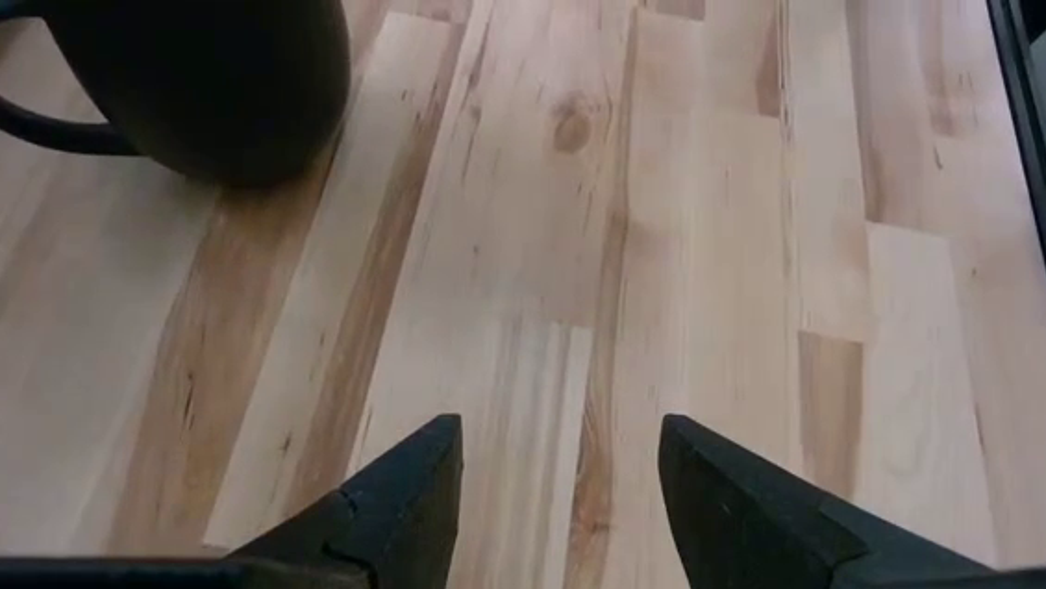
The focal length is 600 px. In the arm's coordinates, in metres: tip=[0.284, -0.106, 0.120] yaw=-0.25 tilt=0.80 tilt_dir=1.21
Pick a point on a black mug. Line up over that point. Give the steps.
Black mug: pixel (211, 75)
Spot straight below the gripper: (506, 537)
Error right in the picture ≈ -0.111 m
Error up in the picture ≈ 0.142 m
Picture right, in the arm's axes = (cos(yaw), sin(yaw)) = (cos(-0.25), sin(-0.25)) = (0.969, -0.247)
Picture up, in the arm's axes = (-sin(yaw), cos(yaw)) = (0.247, 0.969)
Move = error right × picture right + error up × picture up = -0.111 × (0.969, -0.247) + 0.142 × (0.247, 0.969) = (-0.072, 0.165) m
Goal = tip + move = (0.284, -0.106) + (-0.072, 0.165) = (0.212, 0.059) m
Distance to move = √((-0.072)² + 0.165²) = 0.180 m
Already lined up (within 0.02 m)? 0.180 ≥ 0.02, so no
